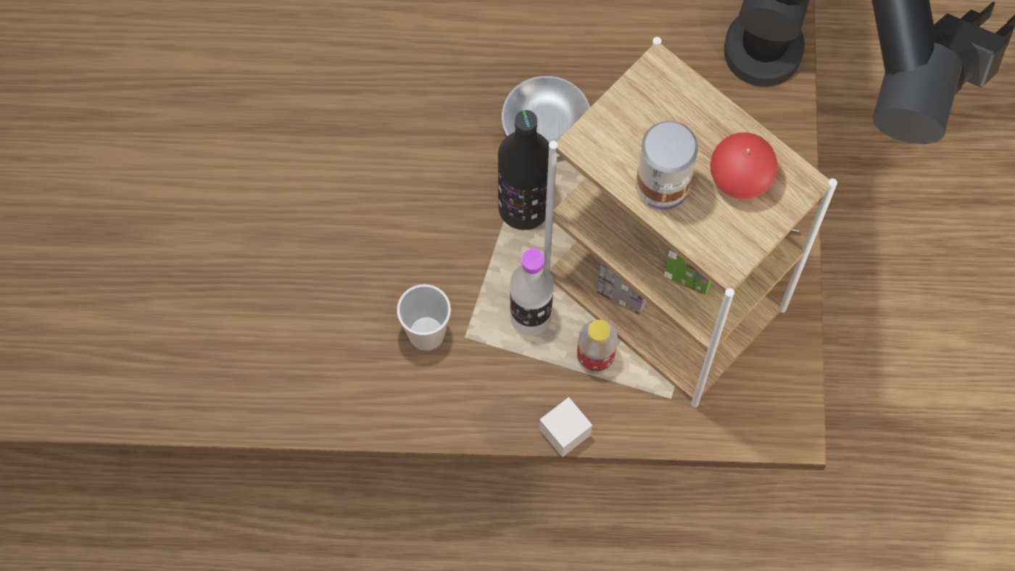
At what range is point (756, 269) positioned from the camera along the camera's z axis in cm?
262.4

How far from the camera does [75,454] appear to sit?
3426mm

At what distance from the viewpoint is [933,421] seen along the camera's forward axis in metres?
3.448

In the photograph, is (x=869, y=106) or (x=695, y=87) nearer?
(x=695, y=87)

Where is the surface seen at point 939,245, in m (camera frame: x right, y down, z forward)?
(0.774, -0.072, 3.559)

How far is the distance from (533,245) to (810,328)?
41.7 cm

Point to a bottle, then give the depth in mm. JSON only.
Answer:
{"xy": [523, 174], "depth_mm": 2720}

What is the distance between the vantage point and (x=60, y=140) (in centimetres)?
295.3

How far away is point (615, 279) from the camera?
108.76 inches

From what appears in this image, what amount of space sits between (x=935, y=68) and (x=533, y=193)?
2.001 feet

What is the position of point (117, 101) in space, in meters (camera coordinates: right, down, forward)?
(-0.584, -0.275, 2.974)

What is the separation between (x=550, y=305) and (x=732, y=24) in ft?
1.786

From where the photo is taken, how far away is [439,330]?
9.008 feet

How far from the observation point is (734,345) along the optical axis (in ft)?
9.270

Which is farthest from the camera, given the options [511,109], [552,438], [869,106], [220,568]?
[869,106]

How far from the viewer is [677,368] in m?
2.814

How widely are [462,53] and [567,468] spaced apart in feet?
2.633

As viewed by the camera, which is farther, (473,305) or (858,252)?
(858,252)
